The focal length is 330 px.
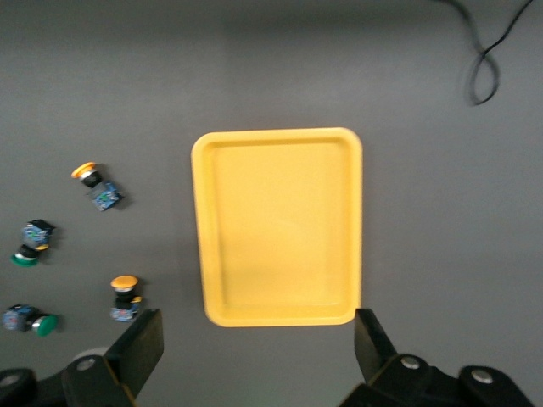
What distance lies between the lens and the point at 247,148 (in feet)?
1.779

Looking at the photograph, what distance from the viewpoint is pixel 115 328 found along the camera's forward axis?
0.621 meters

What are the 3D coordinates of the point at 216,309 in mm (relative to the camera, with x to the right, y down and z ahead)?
(-100, 185, 575)

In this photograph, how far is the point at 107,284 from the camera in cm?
60.5

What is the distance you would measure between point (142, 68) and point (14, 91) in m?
0.223

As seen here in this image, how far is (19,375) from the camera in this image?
98mm

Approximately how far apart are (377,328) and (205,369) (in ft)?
1.953

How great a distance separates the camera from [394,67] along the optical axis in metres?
0.512

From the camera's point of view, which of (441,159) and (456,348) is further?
(456,348)

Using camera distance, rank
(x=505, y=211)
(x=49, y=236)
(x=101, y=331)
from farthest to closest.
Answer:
1. (x=101, y=331)
2. (x=49, y=236)
3. (x=505, y=211)

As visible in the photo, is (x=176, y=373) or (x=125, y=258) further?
(x=176, y=373)

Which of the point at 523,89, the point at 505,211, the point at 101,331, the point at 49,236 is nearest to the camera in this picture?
the point at 523,89

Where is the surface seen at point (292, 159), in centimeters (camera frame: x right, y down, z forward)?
(3.0, -7.4, 54.3)

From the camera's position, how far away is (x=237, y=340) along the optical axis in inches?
24.23

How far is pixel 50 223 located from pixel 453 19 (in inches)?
29.61

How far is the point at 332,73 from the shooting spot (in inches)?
20.39

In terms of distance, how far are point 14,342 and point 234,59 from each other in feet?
2.220

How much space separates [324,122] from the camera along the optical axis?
1.747 feet

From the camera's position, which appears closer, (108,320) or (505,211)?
(505,211)

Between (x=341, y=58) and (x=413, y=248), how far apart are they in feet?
1.108

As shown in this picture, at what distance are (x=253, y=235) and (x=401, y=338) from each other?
1.101 feet

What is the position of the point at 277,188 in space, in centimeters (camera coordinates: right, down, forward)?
(0.5, -2.7, 55.4)

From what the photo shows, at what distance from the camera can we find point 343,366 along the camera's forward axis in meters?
0.618
